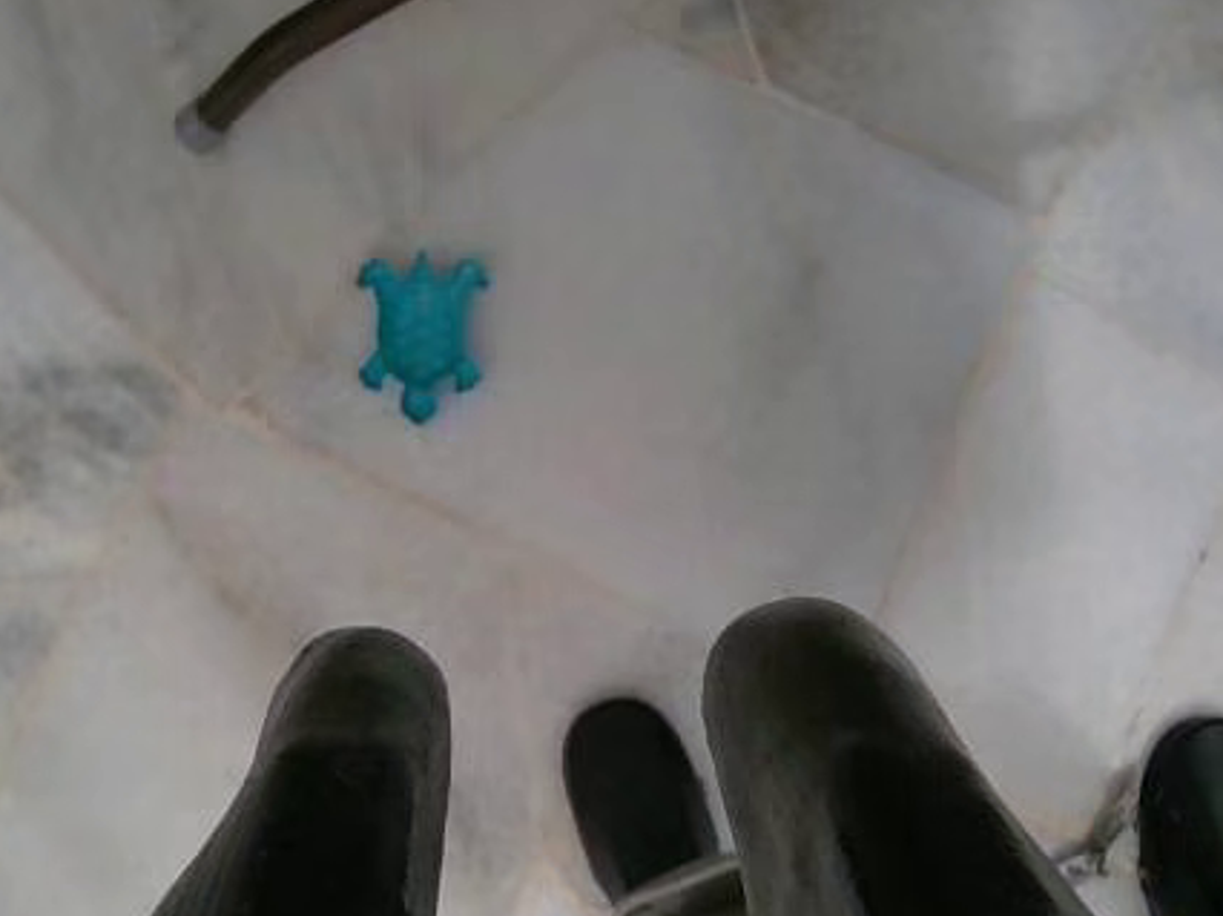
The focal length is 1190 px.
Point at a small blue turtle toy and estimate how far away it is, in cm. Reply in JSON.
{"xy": [417, 328], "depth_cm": 64.5}
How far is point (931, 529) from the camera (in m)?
0.640
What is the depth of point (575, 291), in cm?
64.8
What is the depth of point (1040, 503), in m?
0.637
